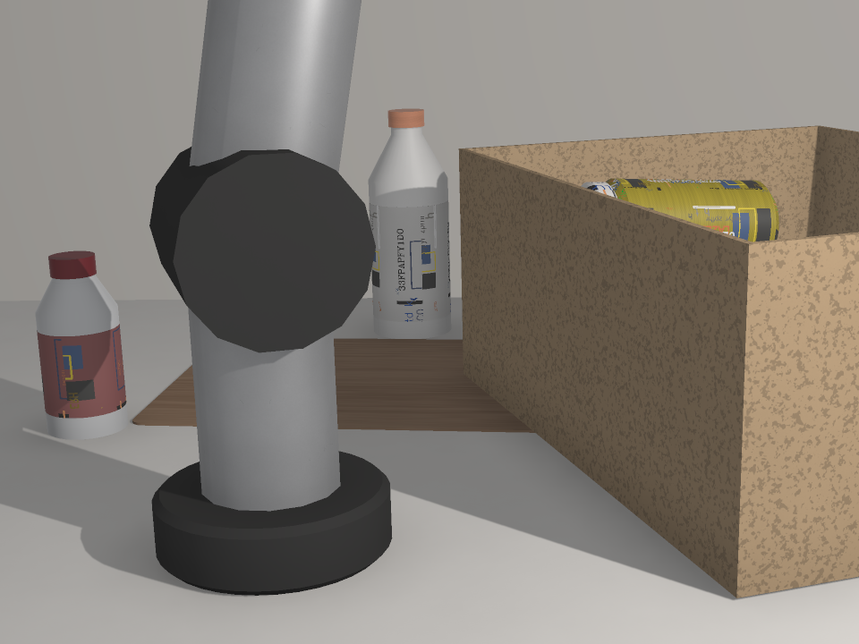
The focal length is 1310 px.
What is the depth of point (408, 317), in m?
1.090
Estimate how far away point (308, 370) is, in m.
0.642
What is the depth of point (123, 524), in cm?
72.6
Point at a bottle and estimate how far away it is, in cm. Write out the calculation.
Position in the image: (410, 234)
Endpoints: (406, 109), (412, 338)
Apparent size = √((412 − 406)² + (338 − 109)²) = 229 px
Actual size ≈ 18.9 cm
Distance from the camera = focal length × actual size / apparent size = 1310 × 18.9 / 229 = 108.1 cm
